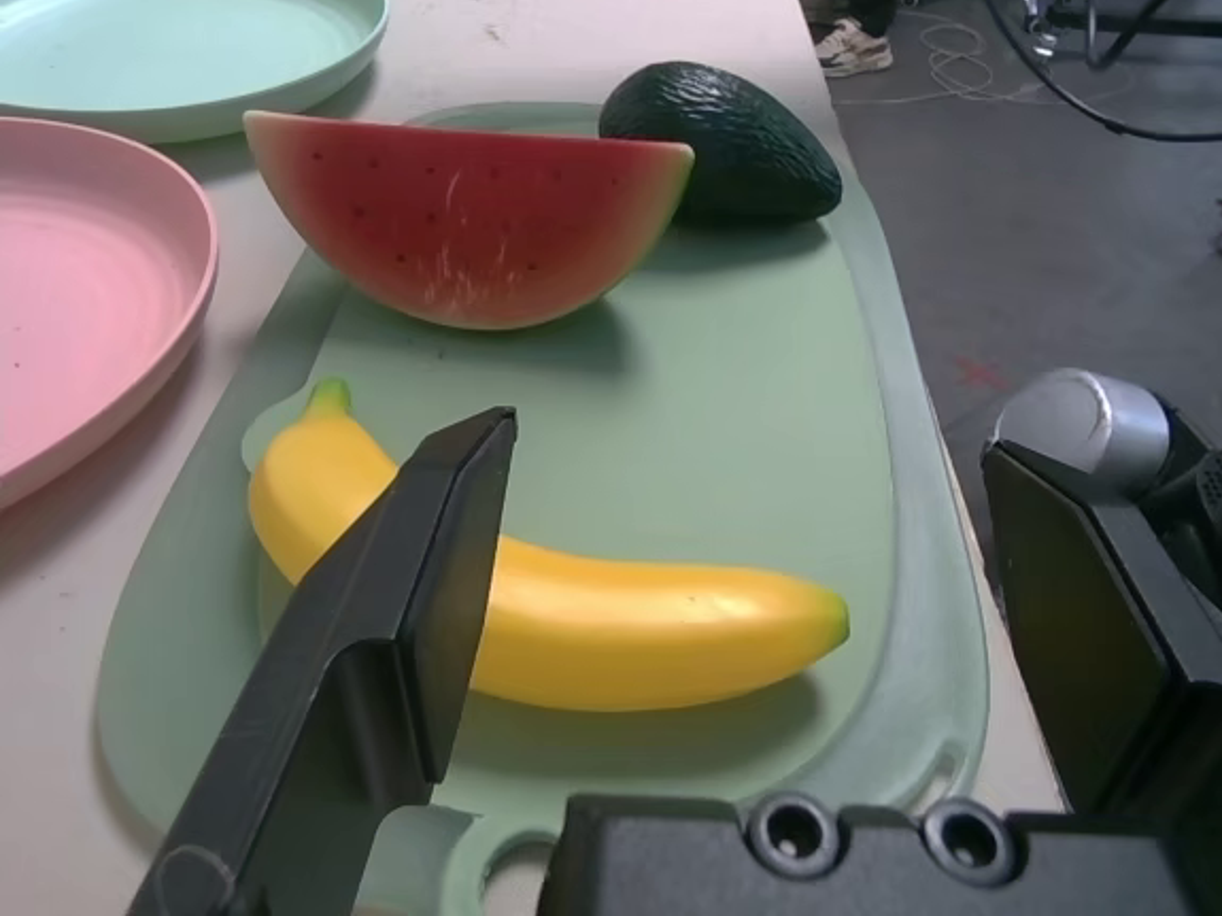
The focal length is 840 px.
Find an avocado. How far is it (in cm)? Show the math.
Pixel: (761, 171)
Edges: (643, 71), (791, 220)
Size in the image = √((791 - 643)² + (220 - 71)²) = 210 px
Real size ≈ 8.1 cm
Depth = focal length × real size / size in the image = 840 × 8.1 / 210 = 32.4 cm
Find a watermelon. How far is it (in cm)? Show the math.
Pixel: (460, 226)
Edges: (454, 325), (469, 132)
Size in the image = √((469 - 454)² + (325 - 132)²) = 194 px
Real size ≈ 6.1 cm
Depth = focal length × real size / size in the image = 840 × 6.1 / 194 = 26.4 cm
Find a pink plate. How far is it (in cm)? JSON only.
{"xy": [107, 226], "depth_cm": 30.4}
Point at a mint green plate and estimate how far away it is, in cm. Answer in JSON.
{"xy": [143, 35], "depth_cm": 40.7}
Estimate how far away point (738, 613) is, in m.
0.19
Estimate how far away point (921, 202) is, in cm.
162.0
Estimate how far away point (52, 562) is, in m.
0.22
